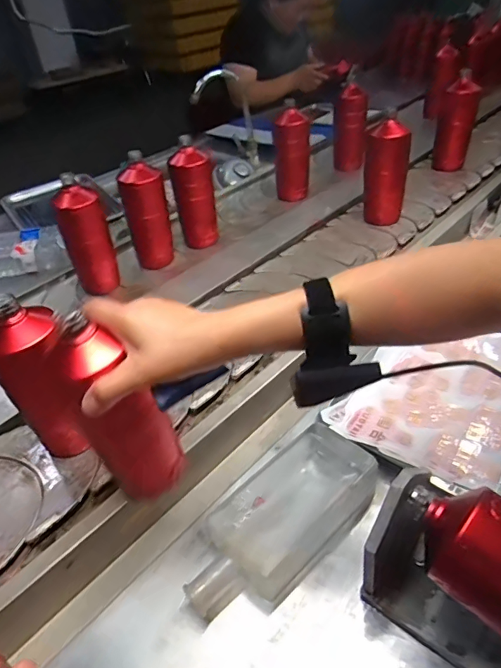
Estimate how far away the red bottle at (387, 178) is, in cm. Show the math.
Edge pixels: (392, 116), (379, 226)
True size ≈ 22.1 cm
Apparent size = √((392 − 379)² + (226 − 116)²) = 111 px
Focal length ≈ 460 px
Depth = focal length × true size / apparent size = 460 × 22.1 / 111 = 91.6 cm
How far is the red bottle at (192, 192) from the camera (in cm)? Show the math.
Edge pixels: (184, 134), (209, 247)
True size ≈ 22.5 cm
Apparent size = √((209 − 184)² + (247 − 134)²) = 116 px
Depth = focal length × true size / apparent size = 460 × 22.5 / 116 = 89.2 cm
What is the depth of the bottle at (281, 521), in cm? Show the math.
Edge pixels: (357, 445), (194, 612)
True size ≈ 24.0 cm
Apparent size = √((357 − 194)² + (612 − 445)²) = 233 px
Depth = focal length × true size / apparent size = 460 × 24.0 / 233 = 47.4 cm
